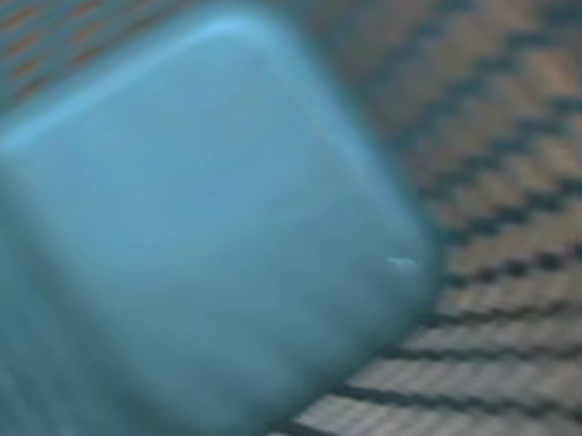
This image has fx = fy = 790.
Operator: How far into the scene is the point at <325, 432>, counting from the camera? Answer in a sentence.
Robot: It's roughly 38.4 centimetres from the lens.
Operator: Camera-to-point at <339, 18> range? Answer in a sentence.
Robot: I'd estimate 46.7 centimetres.
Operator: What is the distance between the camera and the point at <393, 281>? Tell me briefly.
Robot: About 49.2 centimetres from the camera.
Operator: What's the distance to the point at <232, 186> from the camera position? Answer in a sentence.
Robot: It's about 48.4 centimetres away.
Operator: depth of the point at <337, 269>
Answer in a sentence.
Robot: The depth is 48.7 centimetres.
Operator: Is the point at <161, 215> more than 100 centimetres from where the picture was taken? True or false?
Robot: False.
